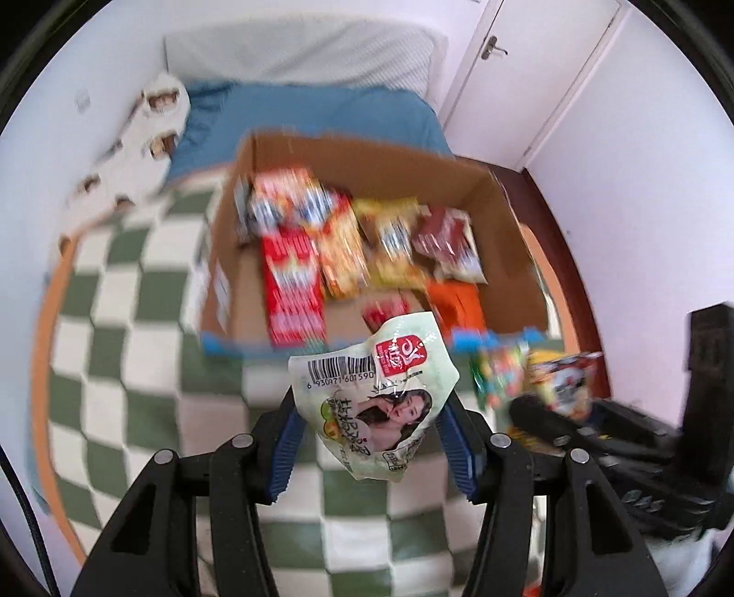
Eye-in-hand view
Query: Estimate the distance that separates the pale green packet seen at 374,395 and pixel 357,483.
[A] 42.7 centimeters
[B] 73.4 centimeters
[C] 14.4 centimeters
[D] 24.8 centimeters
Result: [D] 24.8 centimeters
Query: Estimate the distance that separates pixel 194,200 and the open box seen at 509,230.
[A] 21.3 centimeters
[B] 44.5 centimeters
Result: [B] 44.5 centimeters
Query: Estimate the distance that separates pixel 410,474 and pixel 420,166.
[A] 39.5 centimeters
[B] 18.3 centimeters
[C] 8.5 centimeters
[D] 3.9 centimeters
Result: [A] 39.5 centimeters
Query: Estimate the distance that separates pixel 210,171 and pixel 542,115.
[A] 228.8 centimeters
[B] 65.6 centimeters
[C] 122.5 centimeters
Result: [A] 228.8 centimeters
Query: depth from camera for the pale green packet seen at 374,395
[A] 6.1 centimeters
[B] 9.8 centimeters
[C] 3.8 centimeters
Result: [B] 9.8 centimeters
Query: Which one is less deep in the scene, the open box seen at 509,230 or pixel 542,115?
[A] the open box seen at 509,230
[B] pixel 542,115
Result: [A] the open box seen at 509,230
